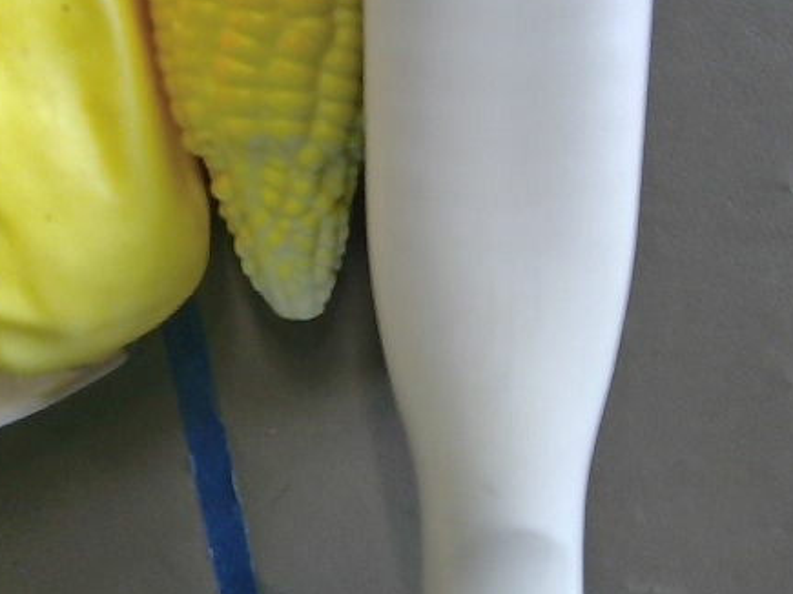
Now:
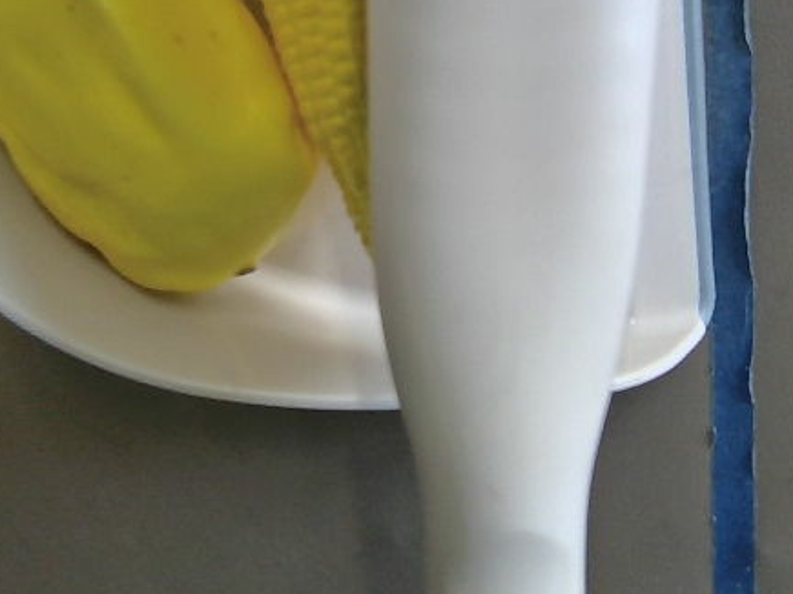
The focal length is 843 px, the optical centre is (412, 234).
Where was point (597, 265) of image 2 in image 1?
moved
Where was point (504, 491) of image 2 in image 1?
moved
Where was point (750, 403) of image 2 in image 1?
[219, 424]
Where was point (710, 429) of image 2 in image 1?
[187, 456]
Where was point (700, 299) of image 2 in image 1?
hidden
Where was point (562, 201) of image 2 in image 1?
moved
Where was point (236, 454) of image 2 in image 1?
out of view
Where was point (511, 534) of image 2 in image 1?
moved
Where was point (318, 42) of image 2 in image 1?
moved
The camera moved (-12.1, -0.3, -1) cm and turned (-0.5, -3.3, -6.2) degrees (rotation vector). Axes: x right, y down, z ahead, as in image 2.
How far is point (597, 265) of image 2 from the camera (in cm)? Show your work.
In image 1: it moved, so can't triangulate
Estimated depth ≈ 10.2 cm
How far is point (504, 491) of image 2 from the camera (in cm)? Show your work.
In image 1: it moved, so can't triangulate
Estimated depth ≈ 10.2 cm
